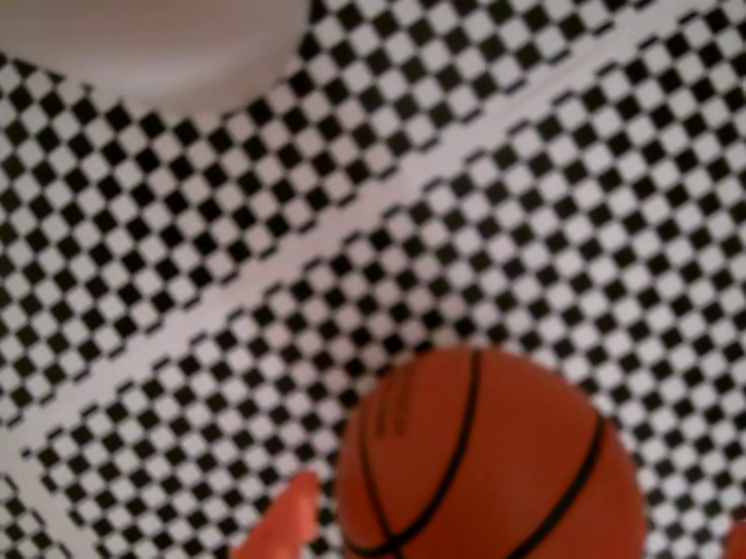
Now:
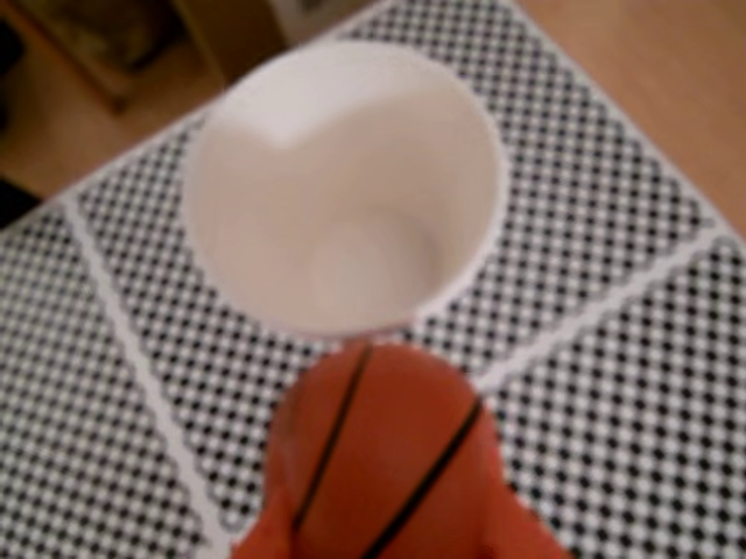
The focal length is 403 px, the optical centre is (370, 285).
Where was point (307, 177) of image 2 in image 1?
out of view
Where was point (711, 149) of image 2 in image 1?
out of view
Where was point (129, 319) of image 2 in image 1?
out of view
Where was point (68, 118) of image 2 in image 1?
out of view
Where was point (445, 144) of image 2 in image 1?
out of view
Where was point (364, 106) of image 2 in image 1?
out of view
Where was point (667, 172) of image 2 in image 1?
out of view
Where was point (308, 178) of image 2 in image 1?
out of view
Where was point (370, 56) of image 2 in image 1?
out of view
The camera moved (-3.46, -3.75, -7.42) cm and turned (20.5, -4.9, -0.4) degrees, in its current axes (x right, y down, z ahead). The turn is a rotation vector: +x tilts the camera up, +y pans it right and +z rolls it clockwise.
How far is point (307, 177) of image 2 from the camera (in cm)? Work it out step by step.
In image 1: out of view, so can't triangulate
Depth by eye ≈ 15.2 cm
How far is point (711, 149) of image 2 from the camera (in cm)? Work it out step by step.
In image 1: out of view, so can't triangulate
Depth by eye ≈ 21.1 cm
